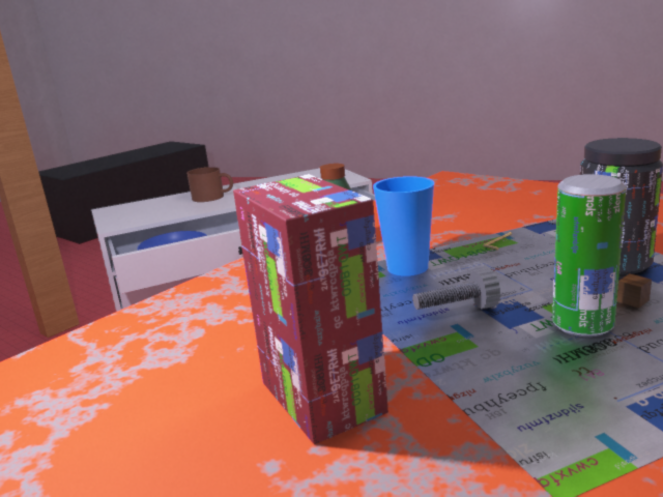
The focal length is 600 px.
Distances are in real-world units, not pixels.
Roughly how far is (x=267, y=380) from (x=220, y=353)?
0.285 feet

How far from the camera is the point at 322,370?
0.407 m

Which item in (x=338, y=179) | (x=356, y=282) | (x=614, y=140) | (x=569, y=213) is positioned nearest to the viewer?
(x=356, y=282)

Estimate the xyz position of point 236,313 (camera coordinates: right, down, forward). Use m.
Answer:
(-0.098, 0.067, 0.631)

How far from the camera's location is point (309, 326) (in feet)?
1.288

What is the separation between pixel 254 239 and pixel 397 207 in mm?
251

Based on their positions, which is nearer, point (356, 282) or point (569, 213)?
point (356, 282)

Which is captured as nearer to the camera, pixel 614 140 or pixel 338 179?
pixel 614 140

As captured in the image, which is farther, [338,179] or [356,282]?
[338,179]

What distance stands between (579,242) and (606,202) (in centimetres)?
3.9

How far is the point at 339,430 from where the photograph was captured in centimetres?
42.8

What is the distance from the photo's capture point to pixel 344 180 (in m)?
0.732

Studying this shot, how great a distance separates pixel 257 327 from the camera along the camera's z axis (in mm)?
475

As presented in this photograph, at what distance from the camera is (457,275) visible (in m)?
0.664

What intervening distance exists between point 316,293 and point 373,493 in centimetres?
12.9

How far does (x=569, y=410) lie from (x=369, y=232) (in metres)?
0.196

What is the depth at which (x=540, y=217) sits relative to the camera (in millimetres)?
821

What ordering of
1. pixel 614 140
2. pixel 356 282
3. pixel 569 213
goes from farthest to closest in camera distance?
pixel 614 140 → pixel 569 213 → pixel 356 282

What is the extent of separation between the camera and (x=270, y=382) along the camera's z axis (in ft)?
1.572

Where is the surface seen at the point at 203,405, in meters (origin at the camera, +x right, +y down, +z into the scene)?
(-0.100, 0.123, 0.481)

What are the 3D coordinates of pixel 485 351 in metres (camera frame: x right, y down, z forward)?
(0.132, 0.088, 0.512)

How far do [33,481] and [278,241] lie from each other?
0.234m

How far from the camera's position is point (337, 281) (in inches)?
15.47
